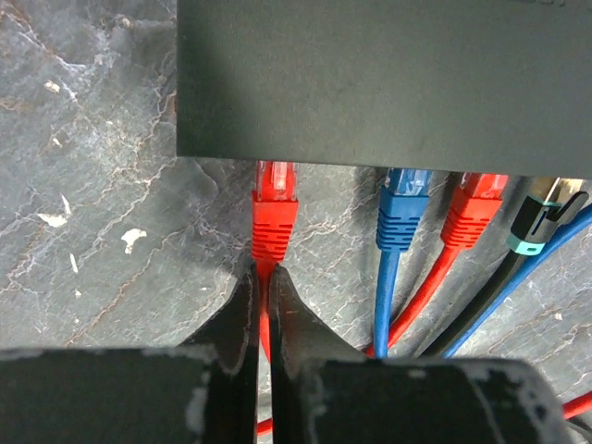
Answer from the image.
Query: To push the black switch at (428, 83) away from the black plug at (539, 217), should I put my hand on the right or left side of the black switch at (428, 83), as seen from the camera?
Result: Right
Query: Rotate the picture 90 degrees clockwise. Does the blue plug at (400, 208) end up above or below the black plug at (539, 217)?
Result: Above
Query: If someone accidentally deleted half the image and the blue plug at (400, 208) vanished, which half went, right or left?
Result: Right
Query: In image pixel coordinates, with x growing rightward, does the black switch at (428, 83) have a smaller x value than the red plug at (275, 213)?
Result: No
